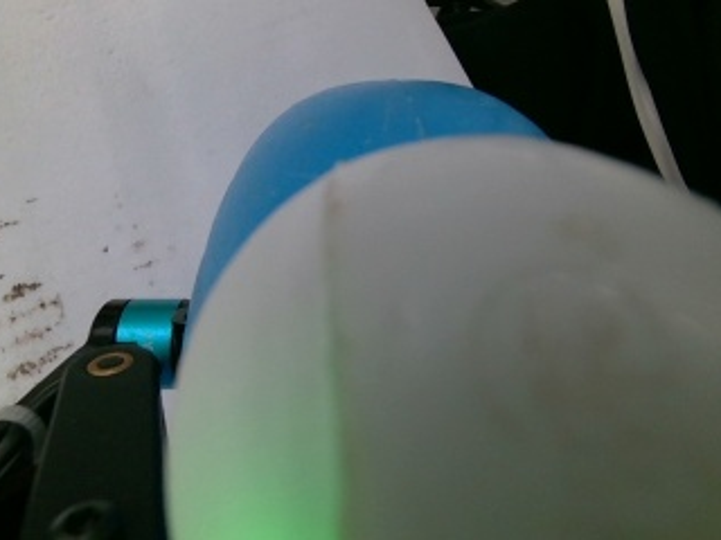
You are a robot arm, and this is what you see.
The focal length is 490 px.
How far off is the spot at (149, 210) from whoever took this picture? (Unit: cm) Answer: 23 centimetres
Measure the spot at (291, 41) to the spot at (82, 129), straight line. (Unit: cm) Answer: 12 centimetres
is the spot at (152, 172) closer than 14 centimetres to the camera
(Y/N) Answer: N
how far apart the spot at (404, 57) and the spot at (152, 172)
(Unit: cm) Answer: 14 centimetres
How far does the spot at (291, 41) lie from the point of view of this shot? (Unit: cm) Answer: 26 centimetres
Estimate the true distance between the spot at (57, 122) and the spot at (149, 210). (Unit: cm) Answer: 7 centimetres
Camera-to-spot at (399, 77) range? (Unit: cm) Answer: 26 centimetres
